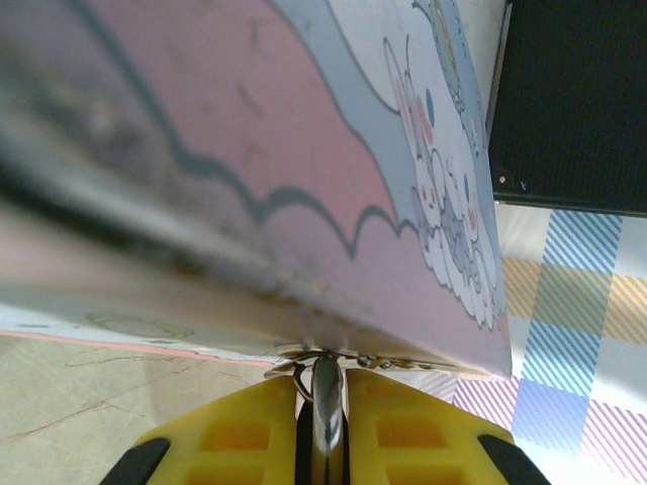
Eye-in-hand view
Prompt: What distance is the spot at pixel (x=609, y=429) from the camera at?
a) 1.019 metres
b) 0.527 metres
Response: b)

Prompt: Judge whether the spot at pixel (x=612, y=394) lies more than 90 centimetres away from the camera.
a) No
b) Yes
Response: a)

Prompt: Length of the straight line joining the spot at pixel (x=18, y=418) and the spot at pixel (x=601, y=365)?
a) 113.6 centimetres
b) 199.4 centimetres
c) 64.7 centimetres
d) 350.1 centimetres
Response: c)

